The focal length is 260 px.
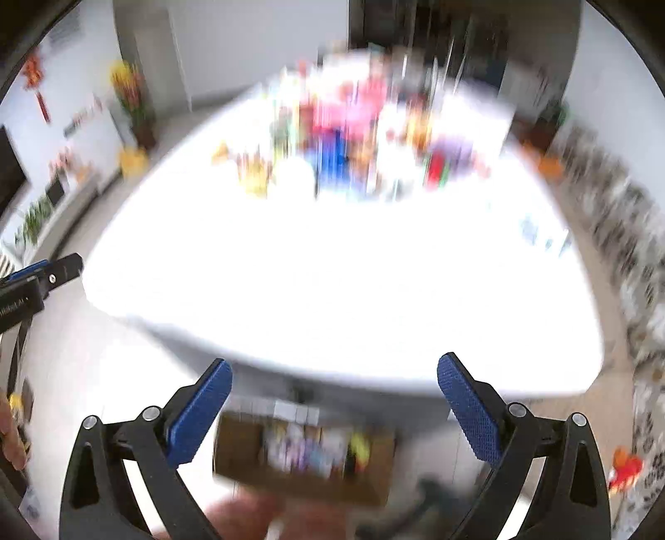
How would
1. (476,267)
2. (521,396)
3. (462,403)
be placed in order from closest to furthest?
(462,403) < (521,396) < (476,267)

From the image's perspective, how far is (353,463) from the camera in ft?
2.353

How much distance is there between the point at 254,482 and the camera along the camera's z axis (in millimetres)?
469

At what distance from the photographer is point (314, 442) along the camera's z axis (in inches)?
29.85

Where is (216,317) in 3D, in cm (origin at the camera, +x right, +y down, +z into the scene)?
(-11.5, 2.9, 23.0)

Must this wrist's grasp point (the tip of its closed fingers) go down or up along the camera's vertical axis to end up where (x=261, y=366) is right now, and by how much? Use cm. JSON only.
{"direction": "down", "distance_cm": 3.2}

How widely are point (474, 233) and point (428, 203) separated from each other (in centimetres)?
7.3

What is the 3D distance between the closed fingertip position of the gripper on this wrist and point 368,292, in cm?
12.4

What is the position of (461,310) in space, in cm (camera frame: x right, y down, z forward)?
(12.8, 2.2, 23.4)

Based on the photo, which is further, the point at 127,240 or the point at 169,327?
the point at 127,240

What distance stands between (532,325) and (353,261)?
0.721 ft

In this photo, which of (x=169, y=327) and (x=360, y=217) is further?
(x=360, y=217)

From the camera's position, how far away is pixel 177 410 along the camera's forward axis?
0.219 feet

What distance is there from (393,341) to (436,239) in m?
0.139

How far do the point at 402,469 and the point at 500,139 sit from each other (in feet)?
3.394

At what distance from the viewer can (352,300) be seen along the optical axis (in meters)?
0.240

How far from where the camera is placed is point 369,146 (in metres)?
0.279

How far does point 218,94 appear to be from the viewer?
2.682m

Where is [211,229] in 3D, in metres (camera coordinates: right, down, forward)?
(-0.155, -0.075, 0.289)

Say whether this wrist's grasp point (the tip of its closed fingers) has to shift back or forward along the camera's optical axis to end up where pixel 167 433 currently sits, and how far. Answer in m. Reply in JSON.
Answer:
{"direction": "back", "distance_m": 0.072}

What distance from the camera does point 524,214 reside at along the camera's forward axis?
321 mm

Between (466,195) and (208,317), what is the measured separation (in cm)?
37.9

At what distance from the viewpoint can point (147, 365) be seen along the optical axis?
2.894ft

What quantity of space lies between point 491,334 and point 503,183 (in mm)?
311

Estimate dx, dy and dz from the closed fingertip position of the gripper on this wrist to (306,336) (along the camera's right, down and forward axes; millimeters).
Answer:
(-26, 6, 93)

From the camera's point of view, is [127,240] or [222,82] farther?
[222,82]

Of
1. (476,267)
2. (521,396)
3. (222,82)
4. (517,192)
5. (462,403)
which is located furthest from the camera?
(222,82)
